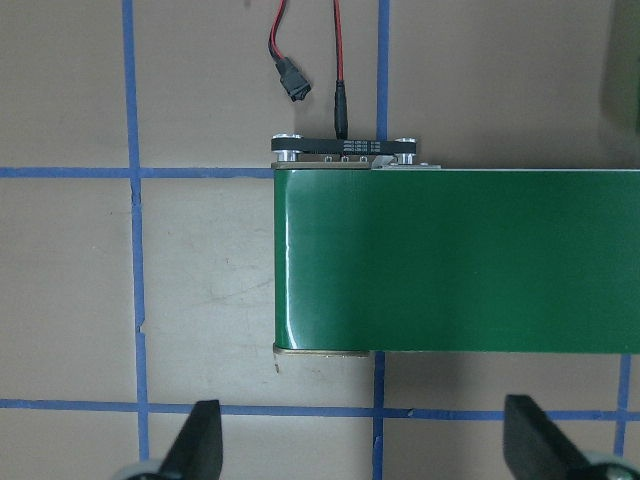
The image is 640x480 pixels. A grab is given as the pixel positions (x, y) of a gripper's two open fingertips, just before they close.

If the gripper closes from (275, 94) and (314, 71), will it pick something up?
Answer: Yes

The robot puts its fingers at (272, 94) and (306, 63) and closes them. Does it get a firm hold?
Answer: Yes

